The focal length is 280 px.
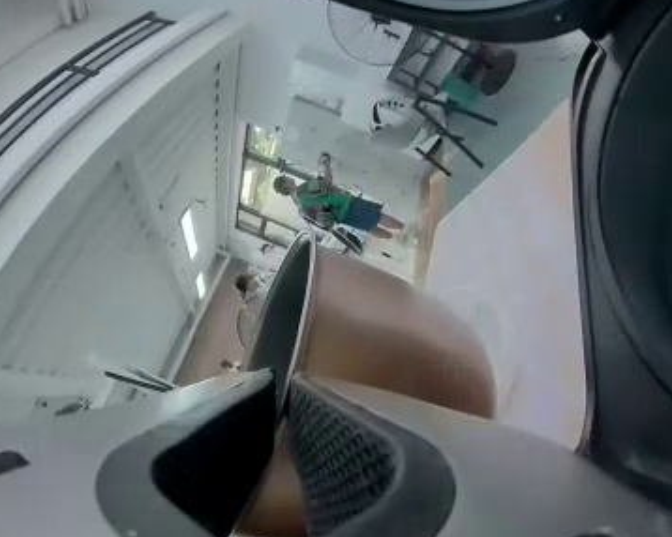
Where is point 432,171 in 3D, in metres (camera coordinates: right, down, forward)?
(1.068, -1.022, 2.955)

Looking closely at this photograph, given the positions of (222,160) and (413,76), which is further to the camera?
(222,160)

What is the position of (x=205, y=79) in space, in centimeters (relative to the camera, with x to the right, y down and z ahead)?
(-142.9, -214.7, 258.2)

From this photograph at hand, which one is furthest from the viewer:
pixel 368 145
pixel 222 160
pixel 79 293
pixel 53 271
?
pixel 222 160

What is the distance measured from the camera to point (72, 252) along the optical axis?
166.0cm

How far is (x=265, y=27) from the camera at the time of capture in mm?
2318

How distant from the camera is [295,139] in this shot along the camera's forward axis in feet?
10.314

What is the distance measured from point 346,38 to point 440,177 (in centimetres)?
168.4

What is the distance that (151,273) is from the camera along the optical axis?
3.398 m

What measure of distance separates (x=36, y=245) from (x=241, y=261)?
4980 millimetres

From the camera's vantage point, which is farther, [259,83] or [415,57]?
[259,83]

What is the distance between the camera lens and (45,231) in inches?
43.43

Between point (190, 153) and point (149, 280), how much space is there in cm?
186.7

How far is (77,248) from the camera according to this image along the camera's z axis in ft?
5.624

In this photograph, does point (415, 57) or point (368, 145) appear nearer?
point (415, 57)

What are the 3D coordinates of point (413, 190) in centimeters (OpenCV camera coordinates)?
(97.5, -94.0, 341.8)

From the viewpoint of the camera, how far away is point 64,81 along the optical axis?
4.846 feet

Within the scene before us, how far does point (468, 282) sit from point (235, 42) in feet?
10.478

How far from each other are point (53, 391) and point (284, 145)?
3721 millimetres

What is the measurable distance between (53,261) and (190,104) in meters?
2.138

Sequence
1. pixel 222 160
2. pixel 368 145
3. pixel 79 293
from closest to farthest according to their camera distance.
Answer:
pixel 79 293
pixel 368 145
pixel 222 160

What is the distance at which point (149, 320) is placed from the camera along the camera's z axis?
3.918m

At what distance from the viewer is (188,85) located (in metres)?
1.927
